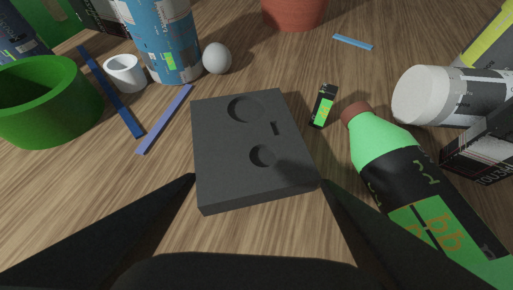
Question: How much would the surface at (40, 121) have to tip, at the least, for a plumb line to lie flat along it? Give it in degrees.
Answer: 0

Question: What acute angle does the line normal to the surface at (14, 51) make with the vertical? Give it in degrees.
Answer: 90

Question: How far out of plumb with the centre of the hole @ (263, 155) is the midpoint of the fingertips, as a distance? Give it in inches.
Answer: 1.8

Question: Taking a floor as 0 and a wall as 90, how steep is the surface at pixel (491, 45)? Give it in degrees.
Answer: 90

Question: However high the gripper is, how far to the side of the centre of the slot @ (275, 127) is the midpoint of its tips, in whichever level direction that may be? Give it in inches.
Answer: 3.1

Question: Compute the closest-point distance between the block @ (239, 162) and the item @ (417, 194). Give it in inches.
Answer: 1.5

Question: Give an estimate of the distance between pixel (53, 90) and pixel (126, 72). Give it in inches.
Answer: 2.8

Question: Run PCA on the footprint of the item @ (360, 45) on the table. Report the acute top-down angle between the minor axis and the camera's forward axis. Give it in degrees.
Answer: 38

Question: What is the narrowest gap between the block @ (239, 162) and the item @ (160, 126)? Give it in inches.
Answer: 1.0

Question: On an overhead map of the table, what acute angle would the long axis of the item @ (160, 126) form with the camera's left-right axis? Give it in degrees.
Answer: 74

